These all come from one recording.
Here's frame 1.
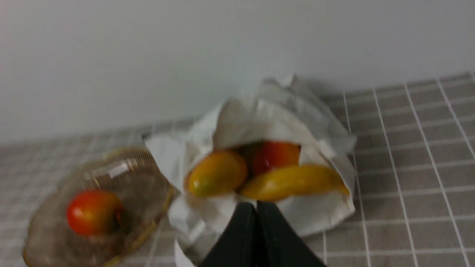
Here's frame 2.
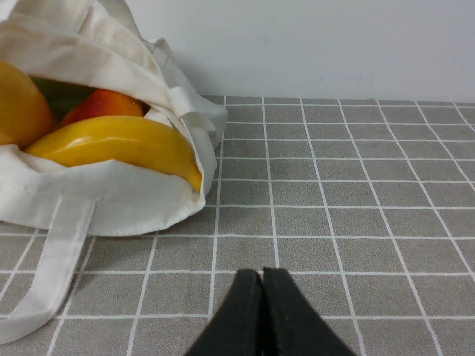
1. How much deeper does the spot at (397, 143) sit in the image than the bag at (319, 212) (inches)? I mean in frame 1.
3.2 in.
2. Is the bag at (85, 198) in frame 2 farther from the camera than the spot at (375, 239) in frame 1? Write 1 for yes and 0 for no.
0
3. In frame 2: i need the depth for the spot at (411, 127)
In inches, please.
21.3 in.
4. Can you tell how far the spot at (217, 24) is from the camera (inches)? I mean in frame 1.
20.5 in.
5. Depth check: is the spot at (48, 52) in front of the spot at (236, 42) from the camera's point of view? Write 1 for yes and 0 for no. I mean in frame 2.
1
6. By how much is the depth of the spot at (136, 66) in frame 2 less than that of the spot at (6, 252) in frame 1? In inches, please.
8.3 in.
